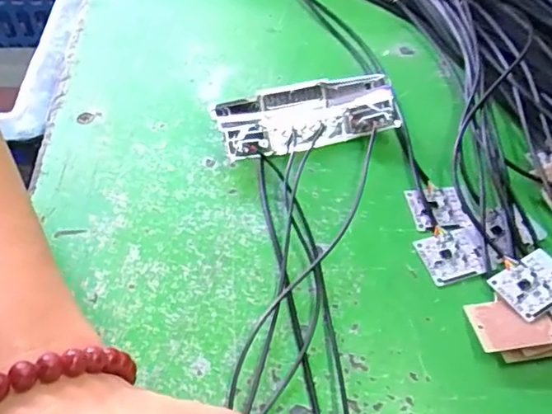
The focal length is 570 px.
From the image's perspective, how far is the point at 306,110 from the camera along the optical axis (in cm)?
31.8

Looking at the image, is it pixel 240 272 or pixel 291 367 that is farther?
pixel 240 272

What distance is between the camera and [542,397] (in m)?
0.229

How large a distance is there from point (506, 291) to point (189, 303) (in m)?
0.140

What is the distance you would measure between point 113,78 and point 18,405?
22.7 centimetres

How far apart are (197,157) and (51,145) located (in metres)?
0.080

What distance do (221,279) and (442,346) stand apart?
10.0 cm

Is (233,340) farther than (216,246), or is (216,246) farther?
(216,246)

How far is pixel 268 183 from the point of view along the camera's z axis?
0.292 metres

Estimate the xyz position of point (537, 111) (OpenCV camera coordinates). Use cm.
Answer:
(14.5, -5.3, 31.5)

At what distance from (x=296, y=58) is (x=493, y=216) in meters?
0.159

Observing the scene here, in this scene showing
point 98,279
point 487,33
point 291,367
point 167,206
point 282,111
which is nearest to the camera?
point 291,367

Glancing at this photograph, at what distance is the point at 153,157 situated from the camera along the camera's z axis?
30.3 cm

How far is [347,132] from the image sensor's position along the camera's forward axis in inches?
12.19

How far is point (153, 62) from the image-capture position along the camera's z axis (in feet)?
1.160

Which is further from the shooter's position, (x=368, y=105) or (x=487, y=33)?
(x=487, y=33)

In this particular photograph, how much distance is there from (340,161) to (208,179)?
2.79 inches

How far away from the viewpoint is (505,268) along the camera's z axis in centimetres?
25.8

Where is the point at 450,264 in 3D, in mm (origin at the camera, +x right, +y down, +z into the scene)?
(81, 27, 265)

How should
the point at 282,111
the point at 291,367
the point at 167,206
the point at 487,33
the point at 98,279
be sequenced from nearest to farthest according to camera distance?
the point at 291,367, the point at 98,279, the point at 167,206, the point at 282,111, the point at 487,33

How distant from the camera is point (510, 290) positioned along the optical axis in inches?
9.84

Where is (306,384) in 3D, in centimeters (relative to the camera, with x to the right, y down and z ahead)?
(1.2, 7.1, 22.7)

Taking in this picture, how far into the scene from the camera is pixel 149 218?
0.277m
